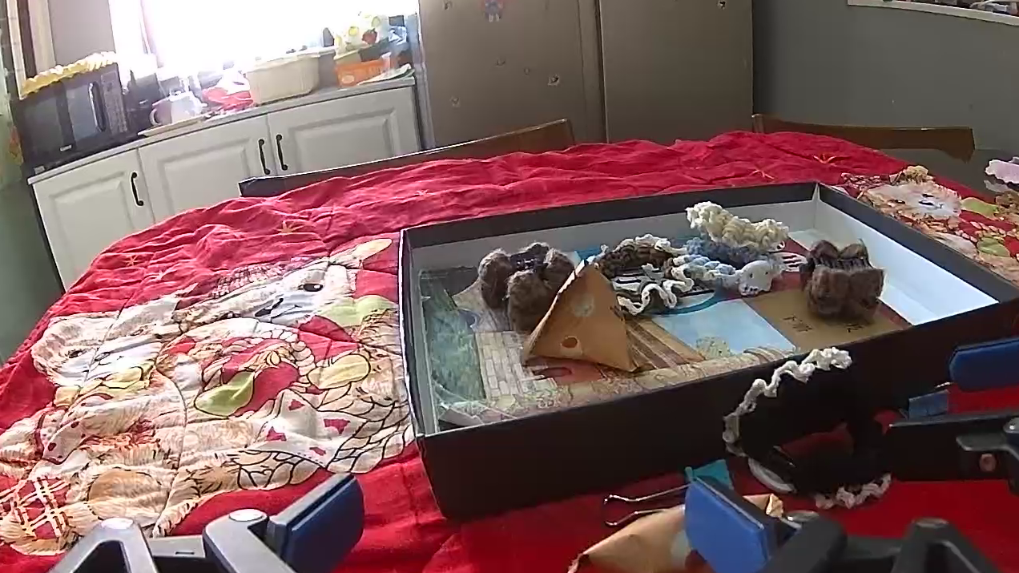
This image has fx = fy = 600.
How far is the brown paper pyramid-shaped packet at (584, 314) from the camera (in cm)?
27.3
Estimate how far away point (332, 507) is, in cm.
12.3
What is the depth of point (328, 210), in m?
0.532
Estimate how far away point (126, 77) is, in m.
1.421
